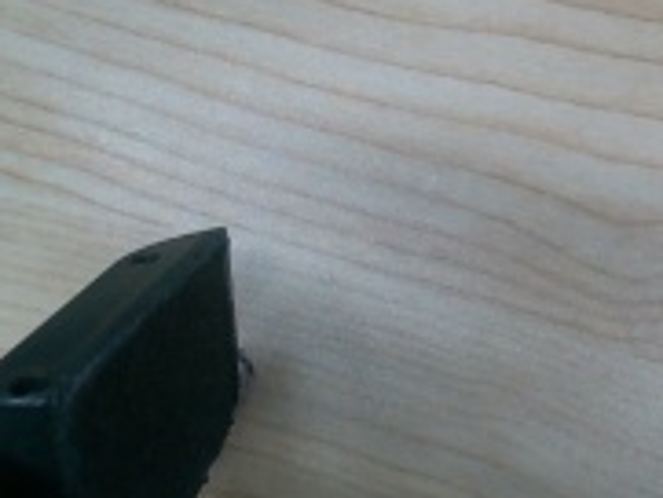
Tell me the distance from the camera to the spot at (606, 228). 10.8 cm.
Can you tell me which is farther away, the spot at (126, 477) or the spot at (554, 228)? The spot at (554, 228).
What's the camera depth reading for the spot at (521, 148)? 11.7 cm.
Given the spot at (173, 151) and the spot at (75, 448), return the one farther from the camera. The spot at (173, 151).
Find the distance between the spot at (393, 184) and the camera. 11.7 cm.
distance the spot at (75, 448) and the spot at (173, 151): 6.8 cm.
